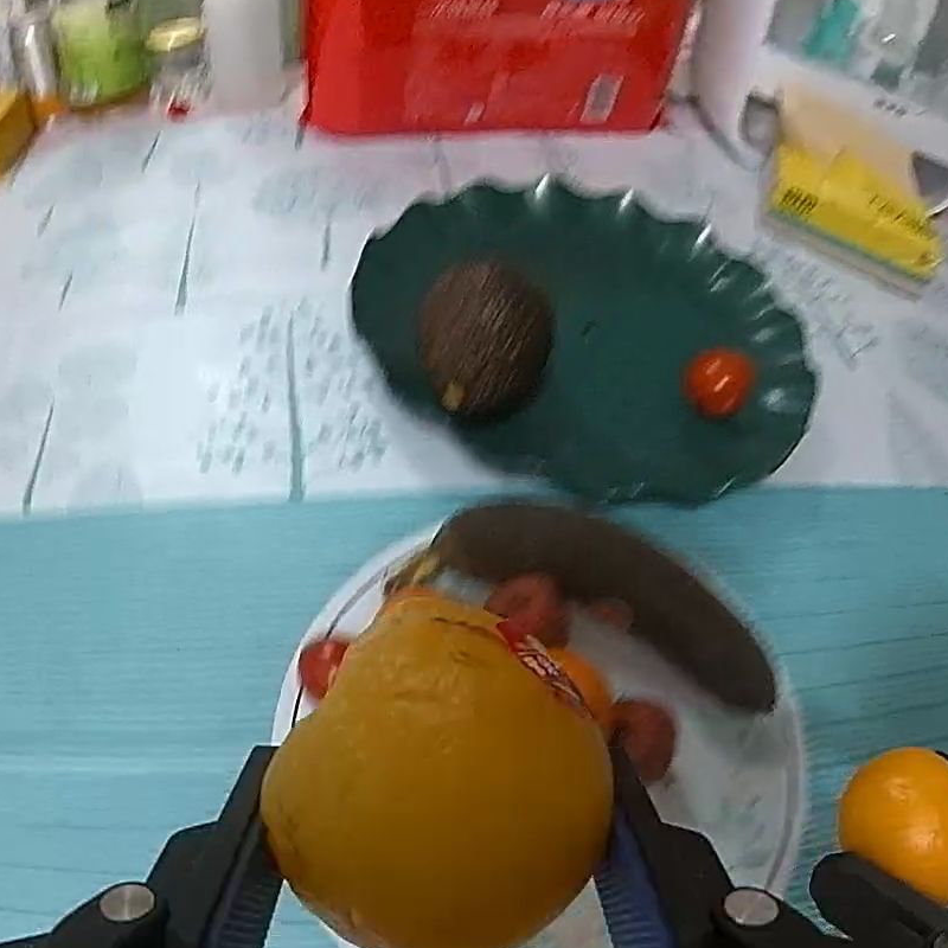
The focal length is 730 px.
measured distance the big orange at (x=909, y=814) to the brown fruit at (x=481, y=312) - 24.4 cm.
the brown fruit at (x=481, y=312) grip opening - 5.7 cm.
the brown fruit at (x=481, y=312) camera distance - 28.6 cm.
